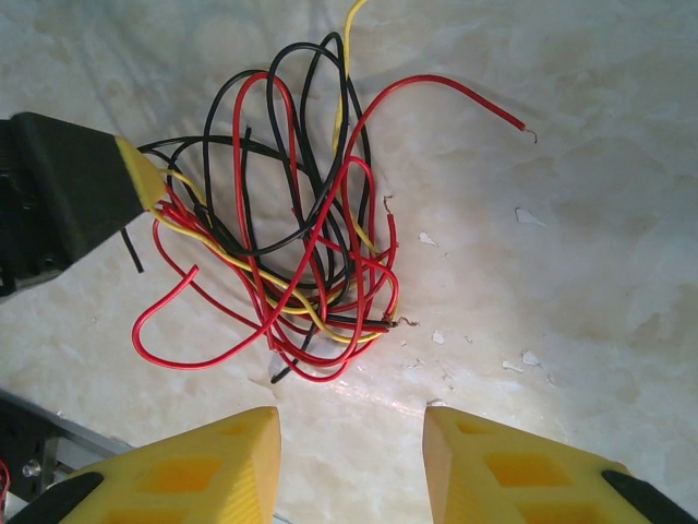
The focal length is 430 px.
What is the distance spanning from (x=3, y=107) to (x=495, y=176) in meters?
0.398

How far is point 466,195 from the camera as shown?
0.226m

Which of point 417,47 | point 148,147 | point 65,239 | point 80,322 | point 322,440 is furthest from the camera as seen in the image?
point 80,322

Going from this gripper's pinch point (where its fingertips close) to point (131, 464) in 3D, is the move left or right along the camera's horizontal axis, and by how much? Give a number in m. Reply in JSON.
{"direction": "left", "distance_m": 0.035}

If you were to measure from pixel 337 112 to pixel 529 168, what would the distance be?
110mm

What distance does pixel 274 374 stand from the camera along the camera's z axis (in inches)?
10.78

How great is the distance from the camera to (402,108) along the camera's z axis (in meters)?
0.236

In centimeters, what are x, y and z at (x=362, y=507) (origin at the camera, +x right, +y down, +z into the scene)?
(0.8, 14.5, 25.7)

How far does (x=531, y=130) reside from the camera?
21.3cm

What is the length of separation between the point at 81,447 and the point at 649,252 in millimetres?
415

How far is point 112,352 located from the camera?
32.5 centimetres

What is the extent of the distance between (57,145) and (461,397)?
22.2 cm

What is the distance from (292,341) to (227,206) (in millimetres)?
97

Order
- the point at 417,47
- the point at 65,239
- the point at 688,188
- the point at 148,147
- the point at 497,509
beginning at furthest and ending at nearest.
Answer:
1. the point at 148,147
2. the point at 417,47
3. the point at 688,188
4. the point at 65,239
5. the point at 497,509

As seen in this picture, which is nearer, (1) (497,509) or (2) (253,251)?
(1) (497,509)

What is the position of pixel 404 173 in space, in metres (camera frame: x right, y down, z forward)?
(0.030, -0.052, 0.237)

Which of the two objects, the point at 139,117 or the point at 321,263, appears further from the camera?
the point at 139,117

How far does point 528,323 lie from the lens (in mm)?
218

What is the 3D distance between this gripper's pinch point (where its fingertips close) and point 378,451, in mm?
175

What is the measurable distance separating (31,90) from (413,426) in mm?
388

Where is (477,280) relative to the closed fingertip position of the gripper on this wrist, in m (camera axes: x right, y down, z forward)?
(0.067, -0.028, 0.133)

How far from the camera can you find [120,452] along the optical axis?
1.074 feet

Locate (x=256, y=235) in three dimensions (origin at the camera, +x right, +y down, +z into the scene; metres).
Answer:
(-0.059, -0.020, 0.273)

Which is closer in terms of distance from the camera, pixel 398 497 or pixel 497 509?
pixel 497 509

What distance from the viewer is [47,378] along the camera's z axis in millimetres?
353

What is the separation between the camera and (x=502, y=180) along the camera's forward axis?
8.64 inches

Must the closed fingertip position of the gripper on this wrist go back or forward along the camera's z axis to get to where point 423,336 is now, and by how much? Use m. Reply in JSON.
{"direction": "forward", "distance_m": 0.145}
